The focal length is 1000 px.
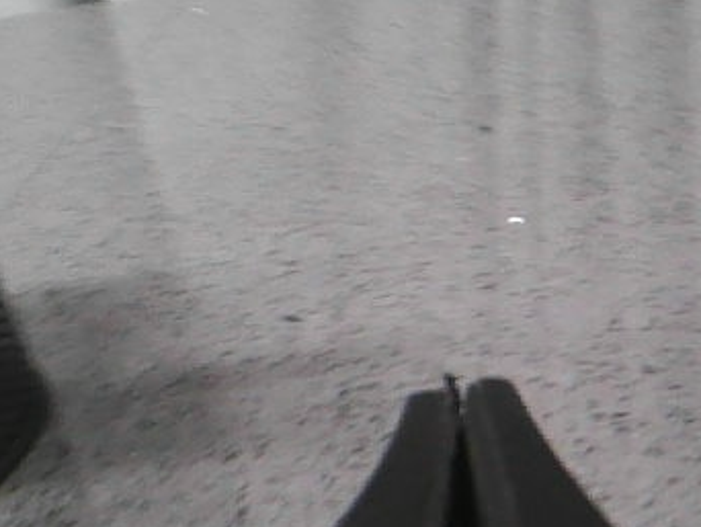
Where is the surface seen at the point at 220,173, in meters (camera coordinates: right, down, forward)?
(-0.048, -0.034, 0.380)

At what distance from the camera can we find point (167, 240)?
342mm

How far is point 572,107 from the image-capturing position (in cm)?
36.6

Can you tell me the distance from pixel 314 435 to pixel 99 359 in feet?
0.257

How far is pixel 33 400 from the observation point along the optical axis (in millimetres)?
261

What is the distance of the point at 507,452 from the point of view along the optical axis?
95mm

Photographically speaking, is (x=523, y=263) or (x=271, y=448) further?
(x=523, y=263)

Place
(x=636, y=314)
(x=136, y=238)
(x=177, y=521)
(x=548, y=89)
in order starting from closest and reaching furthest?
(x=177, y=521)
(x=636, y=314)
(x=136, y=238)
(x=548, y=89)

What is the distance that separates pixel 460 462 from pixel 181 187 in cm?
29.5

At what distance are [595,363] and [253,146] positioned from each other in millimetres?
196

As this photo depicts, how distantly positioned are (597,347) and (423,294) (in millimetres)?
56

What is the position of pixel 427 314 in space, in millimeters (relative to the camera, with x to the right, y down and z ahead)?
(21, 14, 272)

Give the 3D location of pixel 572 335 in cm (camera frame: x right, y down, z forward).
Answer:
(5.6, 1.8, 25.1)

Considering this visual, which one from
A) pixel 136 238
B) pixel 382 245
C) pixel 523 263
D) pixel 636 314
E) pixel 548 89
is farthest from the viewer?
pixel 548 89

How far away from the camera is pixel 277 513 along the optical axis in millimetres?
222

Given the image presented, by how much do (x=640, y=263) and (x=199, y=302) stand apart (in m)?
0.128

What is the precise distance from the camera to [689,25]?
1.355 feet

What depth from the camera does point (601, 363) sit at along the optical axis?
239 millimetres

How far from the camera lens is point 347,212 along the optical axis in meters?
0.332

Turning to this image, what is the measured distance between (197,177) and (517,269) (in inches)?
5.79

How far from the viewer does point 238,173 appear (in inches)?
14.84

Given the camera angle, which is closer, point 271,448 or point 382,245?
point 271,448

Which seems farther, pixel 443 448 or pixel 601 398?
pixel 601 398
